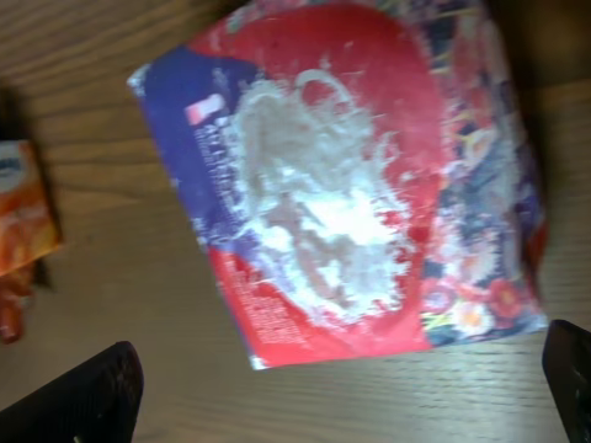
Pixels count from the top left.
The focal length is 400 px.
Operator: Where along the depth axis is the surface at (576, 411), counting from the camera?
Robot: 0.078 meters.
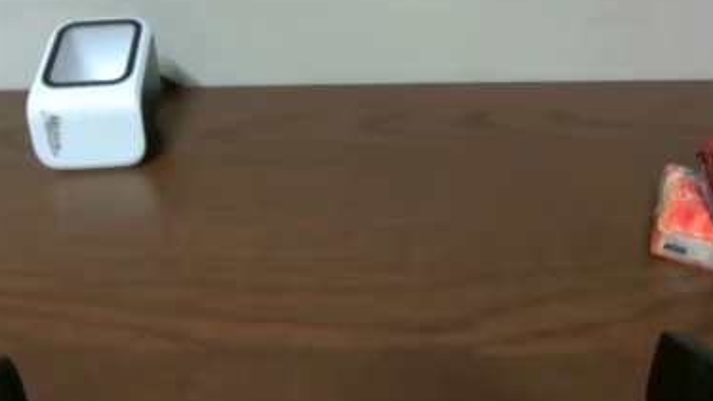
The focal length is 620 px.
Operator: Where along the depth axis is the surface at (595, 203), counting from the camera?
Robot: 0.438 meters.
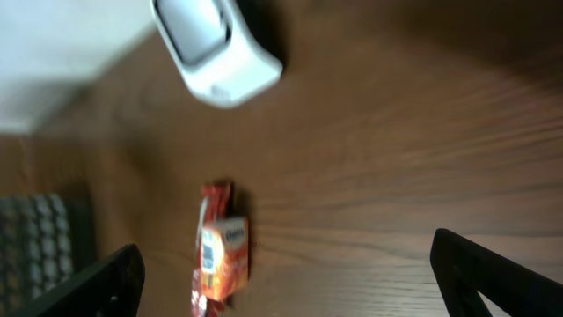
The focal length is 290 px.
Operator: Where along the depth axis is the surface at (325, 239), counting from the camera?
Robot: 0.272 meters.
